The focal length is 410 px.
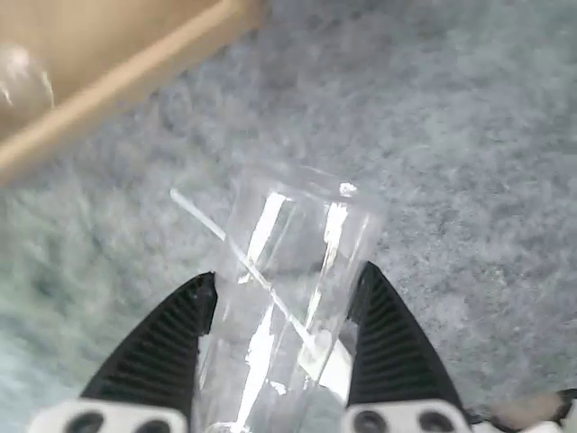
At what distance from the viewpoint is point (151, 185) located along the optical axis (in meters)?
0.206

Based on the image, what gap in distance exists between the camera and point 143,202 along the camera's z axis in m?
0.211

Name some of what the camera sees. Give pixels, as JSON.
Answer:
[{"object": "cardboard box", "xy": [118, 86]}, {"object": "clear bottle", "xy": [297, 226]}]

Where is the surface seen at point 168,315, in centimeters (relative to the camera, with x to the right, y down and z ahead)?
(-3.0, 2.6, 10.7)

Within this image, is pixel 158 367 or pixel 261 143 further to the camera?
pixel 261 143

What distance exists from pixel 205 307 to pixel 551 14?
0.163 m

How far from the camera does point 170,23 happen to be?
17.4 centimetres

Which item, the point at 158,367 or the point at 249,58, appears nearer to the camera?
the point at 158,367

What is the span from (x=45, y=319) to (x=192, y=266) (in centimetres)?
10.9

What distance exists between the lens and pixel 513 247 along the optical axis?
19.1 cm

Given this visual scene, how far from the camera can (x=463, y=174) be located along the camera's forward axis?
181mm

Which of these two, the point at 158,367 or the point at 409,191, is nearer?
the point at 158,367

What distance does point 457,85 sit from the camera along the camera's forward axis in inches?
6.60

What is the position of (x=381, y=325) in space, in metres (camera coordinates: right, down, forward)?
(0.025, 0.029, 0.107)

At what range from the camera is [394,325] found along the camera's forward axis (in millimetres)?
106

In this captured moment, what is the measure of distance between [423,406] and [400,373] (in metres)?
0.013

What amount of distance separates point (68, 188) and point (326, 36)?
0.150 m

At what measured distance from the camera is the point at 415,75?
6.63 inches
